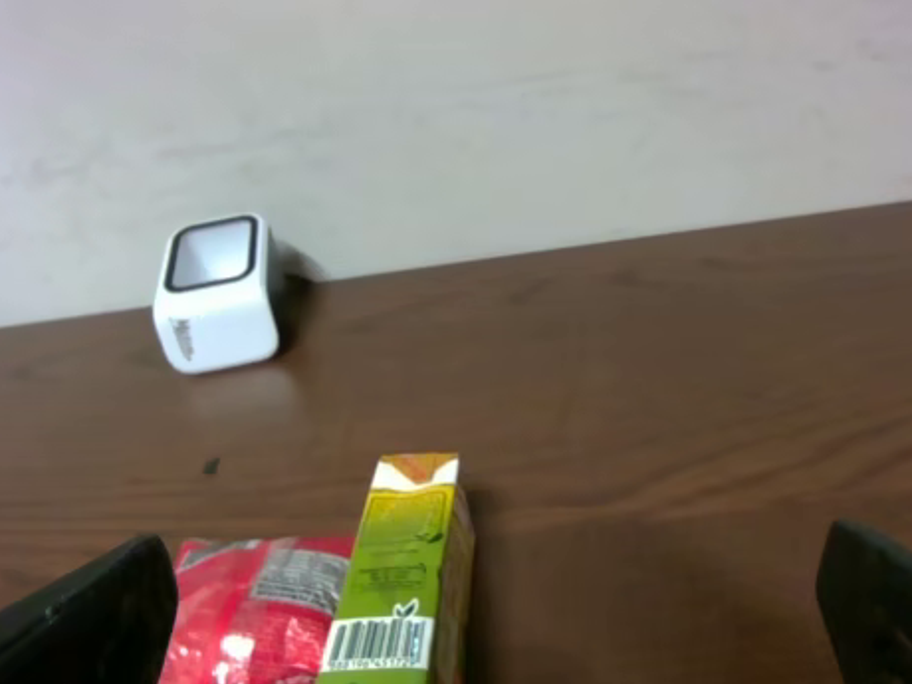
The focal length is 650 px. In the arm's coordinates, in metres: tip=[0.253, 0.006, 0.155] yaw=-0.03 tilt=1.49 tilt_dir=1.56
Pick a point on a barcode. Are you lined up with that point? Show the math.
Barcode: pixel (377, 643)
Spot straight below the gripper: below the image
Error right in the image ≈ -0.055 m
Error up in the image ≈ 0.073 m
Image right, in the arm's axes = (cos(yaw), sin(yaw)) = (cos(-0.03), sin(-0.03)) = (1.000, -0.030)
Image up, in the arm's axes = (-sin(yaw), cos(yaw)) = (0.030, 1.000)
Move = error right × image right + error up × image up = -0.055 × (1.000, -0.030) + 0.073 × (0.030, 1.000) = (-0.053, 0.075) m
New position = tip + move = (0.253, 0.006) + (-0.053, 0.075) = (0.200, 0.081) m
Length of the move = √((-0.053)² + 0.075²) = 0.092 m
Lined up (within 0.02 m)? 0.092 ≥ 0.02, so no
